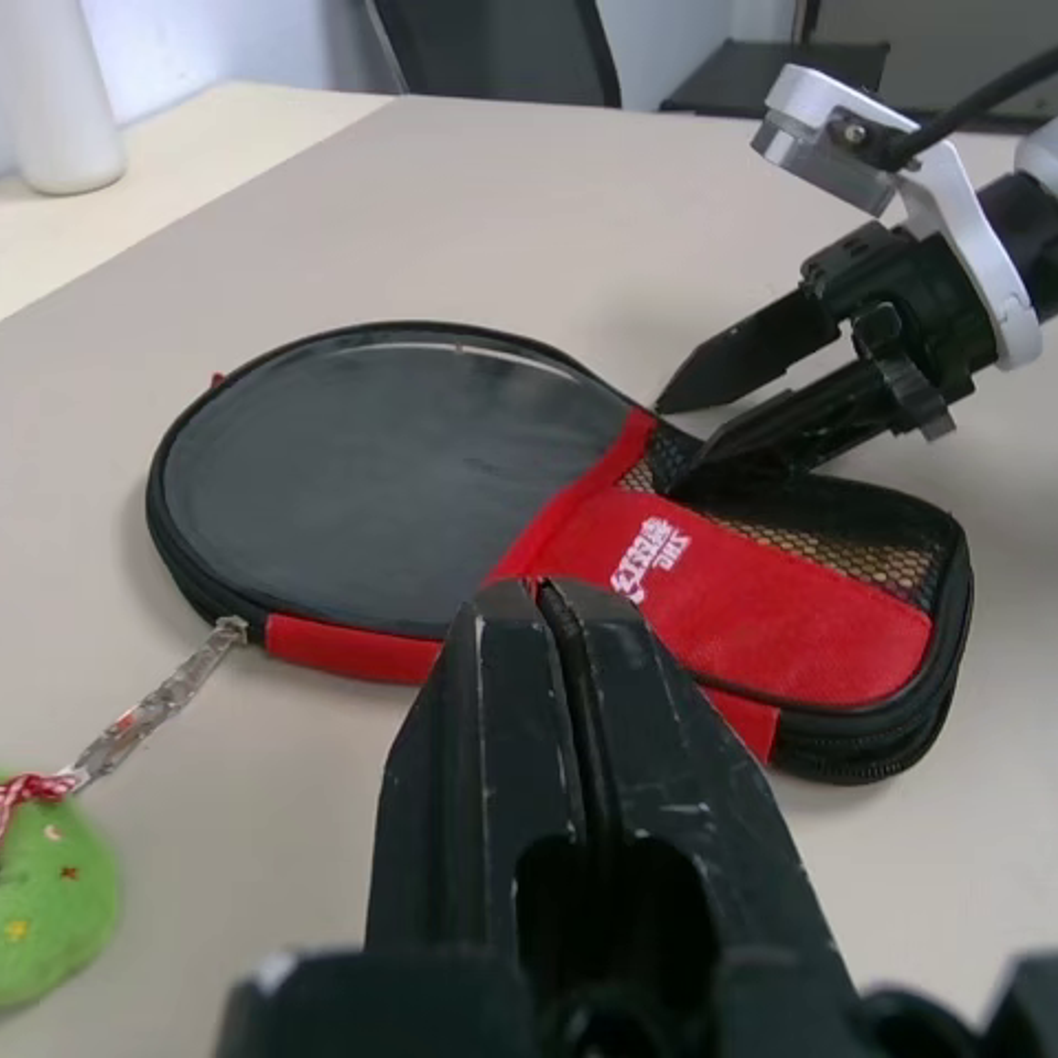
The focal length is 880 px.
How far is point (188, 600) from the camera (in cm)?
27.3
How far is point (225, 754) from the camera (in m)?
0.23
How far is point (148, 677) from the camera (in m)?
0.25
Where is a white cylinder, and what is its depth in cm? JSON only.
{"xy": [34, 42], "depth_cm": 57.7}
